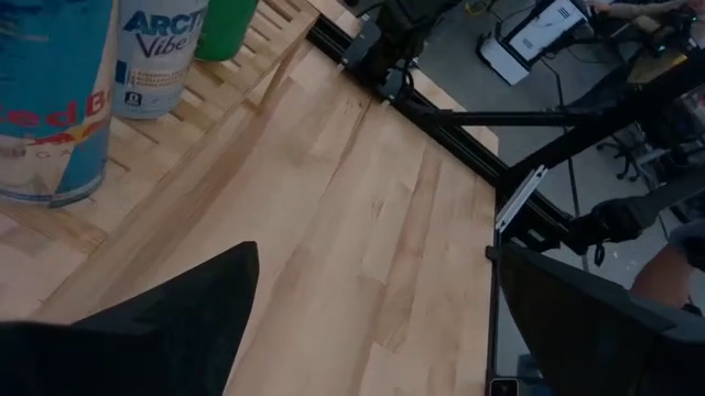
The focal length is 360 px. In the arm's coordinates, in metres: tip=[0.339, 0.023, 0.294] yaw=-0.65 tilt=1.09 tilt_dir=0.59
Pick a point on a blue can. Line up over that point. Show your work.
Blue can: pixel (50, 99)
Where the gripper would land: (188, 395)
Error right in the picture: about -0.112 m
Error up in the picture: about 0.054 m
Picture right, in the arm's axes = (cos(yaw), sin(yaw)) = (cos(-0.65), sin(-0.65)) = (0.796, -0.605)
Picture up, in the arm's axes = (-sin(yaw), cos(yaw)) = (0.605, 0.796)
Move = error right * picture right + error up * picture up = -0.112 * (0.796, -0.605) + 0.054 * (0.605, 0.796) = (-0.056, 0.111) m
Target = tip + move = (0.339, 0.023) + (-0.056, 0.111) = (0.283, 0.134) m
Length of the move = sqrt((-0.056)^2 + 0.111^2) = 0.124 m
Lined up before moving (within 0.02 m)? 0.124 >= 0.02, so no
